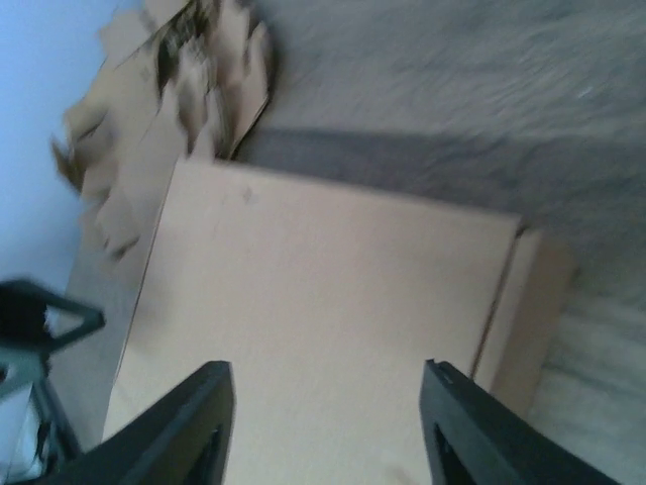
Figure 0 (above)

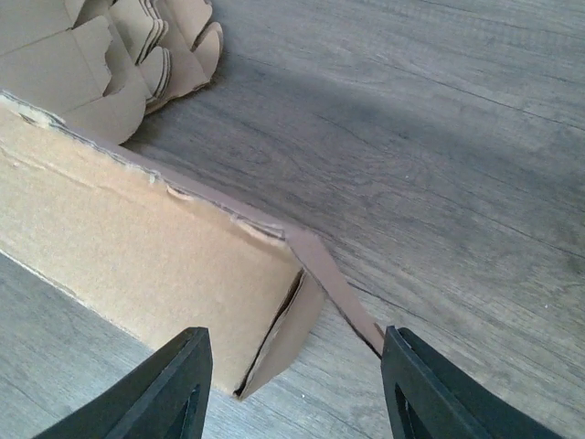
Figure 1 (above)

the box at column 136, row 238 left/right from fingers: 7 cm to the left
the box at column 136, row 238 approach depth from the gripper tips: 6 cm
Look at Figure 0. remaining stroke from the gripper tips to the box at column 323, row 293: 7 cm
